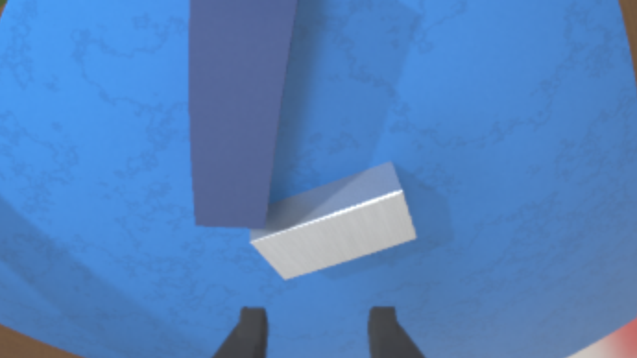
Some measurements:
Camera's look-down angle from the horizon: 46°
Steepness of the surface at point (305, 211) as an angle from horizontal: 90°
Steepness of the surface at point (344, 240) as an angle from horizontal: 0°
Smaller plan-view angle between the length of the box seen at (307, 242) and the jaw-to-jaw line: 21°
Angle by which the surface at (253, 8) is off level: 0°
